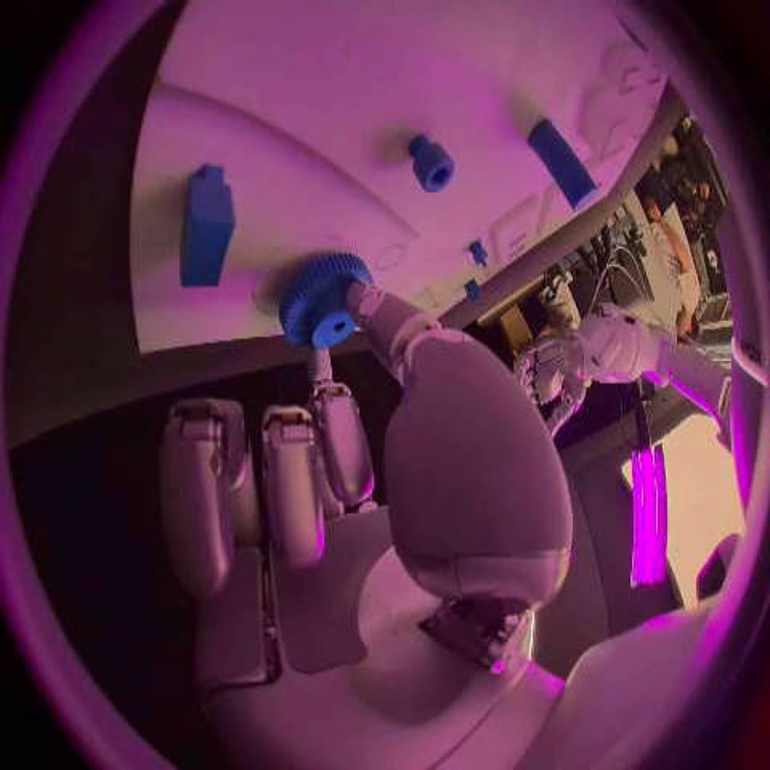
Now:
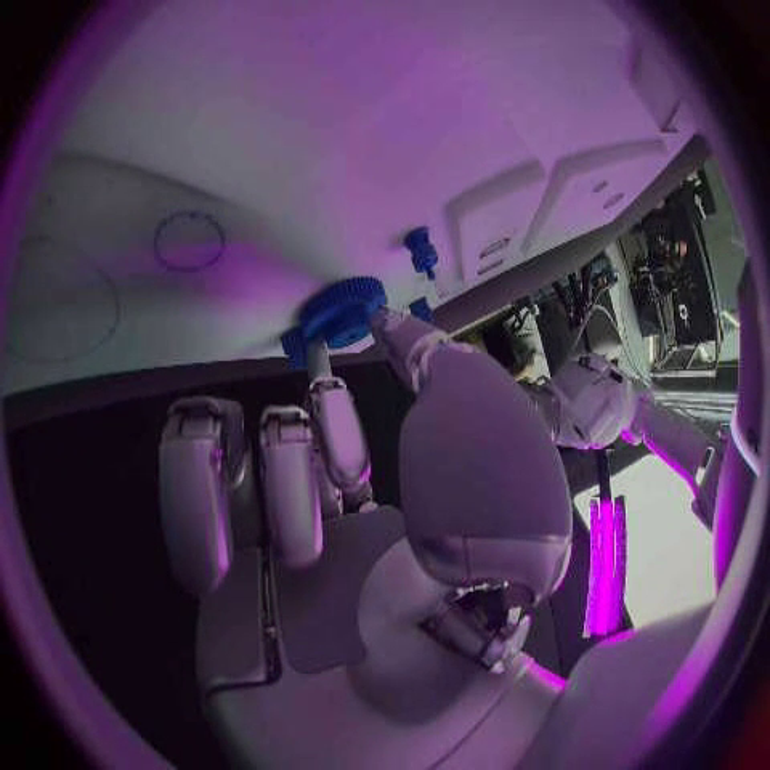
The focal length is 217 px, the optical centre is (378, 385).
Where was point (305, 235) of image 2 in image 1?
[430, 251]
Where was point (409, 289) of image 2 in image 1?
[464, 273]
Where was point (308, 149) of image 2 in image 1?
[445, 221]
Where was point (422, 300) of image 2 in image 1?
[473, 280]
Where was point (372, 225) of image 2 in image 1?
[456, 243]
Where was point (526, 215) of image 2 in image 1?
[534, 218]
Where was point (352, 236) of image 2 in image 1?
[447, 250]
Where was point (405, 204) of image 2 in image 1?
[471, 232]
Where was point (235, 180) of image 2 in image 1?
[419, 232]
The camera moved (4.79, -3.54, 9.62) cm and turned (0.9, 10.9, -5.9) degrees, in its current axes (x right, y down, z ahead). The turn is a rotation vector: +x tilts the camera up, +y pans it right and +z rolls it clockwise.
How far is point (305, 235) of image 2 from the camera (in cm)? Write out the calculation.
In image 1: (430, 251)
Lens distortion: too large to triangulate
Estimated depth ≈ 7.3 cm
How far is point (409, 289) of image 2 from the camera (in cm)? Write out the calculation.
In image 1: (464, 273)
Lens distortion: too large to triangulate
Estimated depth ≈ 17.5 cm
